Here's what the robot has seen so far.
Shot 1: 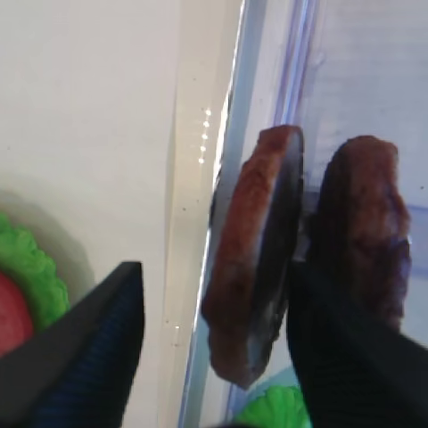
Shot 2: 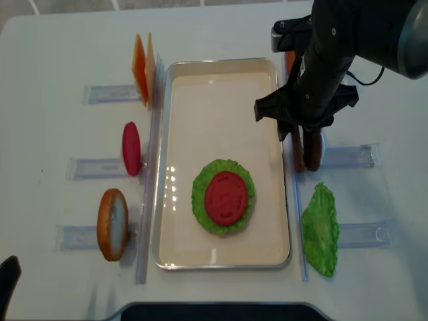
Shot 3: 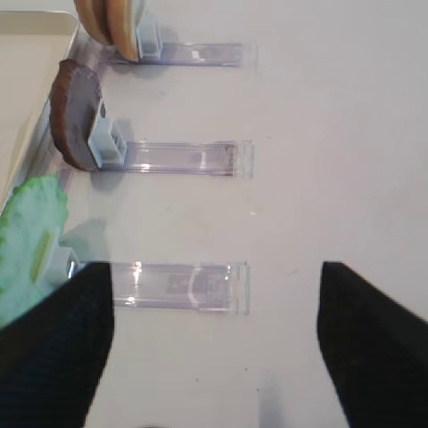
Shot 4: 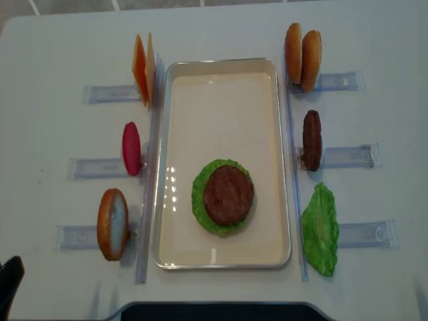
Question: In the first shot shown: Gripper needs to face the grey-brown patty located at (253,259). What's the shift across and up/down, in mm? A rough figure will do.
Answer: Right 11 mm, then up 10 mm

